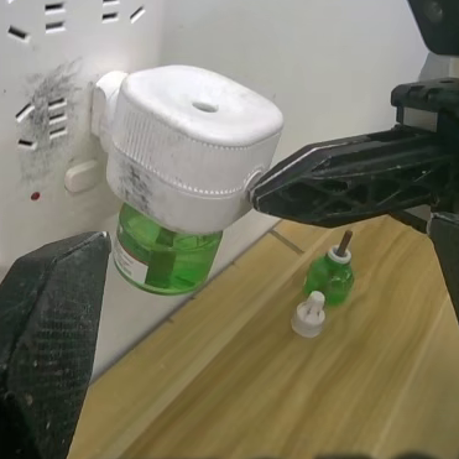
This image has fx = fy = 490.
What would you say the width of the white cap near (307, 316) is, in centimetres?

Just about 2.8 centimetres.

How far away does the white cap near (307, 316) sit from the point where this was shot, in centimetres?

Its depth is about 44.2 centimetres.

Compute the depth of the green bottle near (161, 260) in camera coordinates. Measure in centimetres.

Looks like 17.6 centimetres.

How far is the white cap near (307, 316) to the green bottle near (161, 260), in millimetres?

Roughly 292 millimetres in a straight line.

